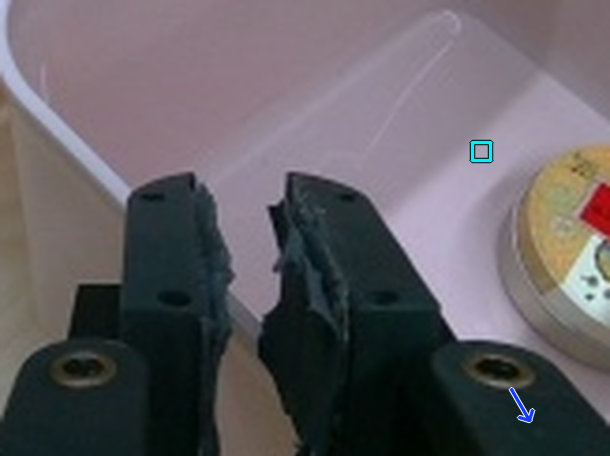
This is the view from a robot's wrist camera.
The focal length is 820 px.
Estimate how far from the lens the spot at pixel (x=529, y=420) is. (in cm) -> 6.9
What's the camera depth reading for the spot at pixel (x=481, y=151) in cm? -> 29.4
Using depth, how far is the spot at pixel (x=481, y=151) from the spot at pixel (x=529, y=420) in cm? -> 23.3
